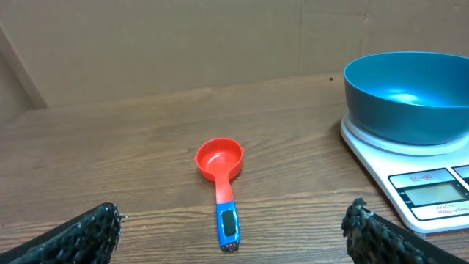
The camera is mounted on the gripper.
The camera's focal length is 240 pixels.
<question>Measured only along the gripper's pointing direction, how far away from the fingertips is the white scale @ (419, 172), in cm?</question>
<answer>14.8 cm</answer>
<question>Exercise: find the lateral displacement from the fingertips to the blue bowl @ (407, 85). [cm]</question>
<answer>Right: 26.1 cm</answer>
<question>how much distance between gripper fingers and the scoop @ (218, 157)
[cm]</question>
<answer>24.6 cm</answer>
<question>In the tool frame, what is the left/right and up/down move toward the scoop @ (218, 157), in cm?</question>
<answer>Left: 2.4 cm, down: 10.9 cm</answer>
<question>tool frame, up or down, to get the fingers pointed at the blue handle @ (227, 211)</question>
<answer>Down</answer>
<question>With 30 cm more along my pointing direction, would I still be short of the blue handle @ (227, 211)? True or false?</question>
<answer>False</answer>
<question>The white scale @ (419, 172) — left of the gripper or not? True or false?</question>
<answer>False</answer>
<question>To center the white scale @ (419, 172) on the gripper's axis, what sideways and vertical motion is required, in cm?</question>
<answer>Right: 20.7 cm, down: 8.5 cm</answer>
